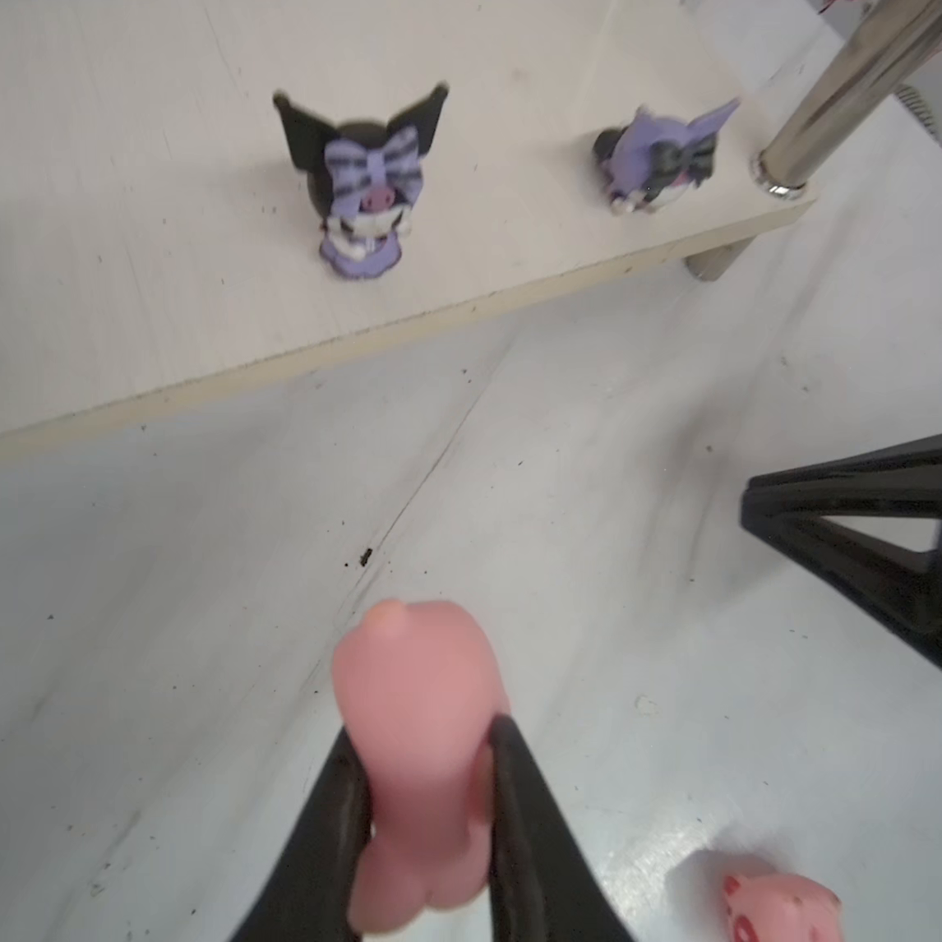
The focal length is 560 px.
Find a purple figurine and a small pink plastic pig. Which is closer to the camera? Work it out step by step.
Purple figurine: at (359, 159), depth ≈ 16.6 cm
Small pink plastic pig: at (781, 906), depth ≈ 19.4 cm
Depths: 16.6 < 19.4
Closer to the camera: purple figurine
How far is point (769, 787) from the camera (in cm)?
23.7
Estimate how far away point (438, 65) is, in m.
0.28
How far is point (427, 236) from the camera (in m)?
0.23
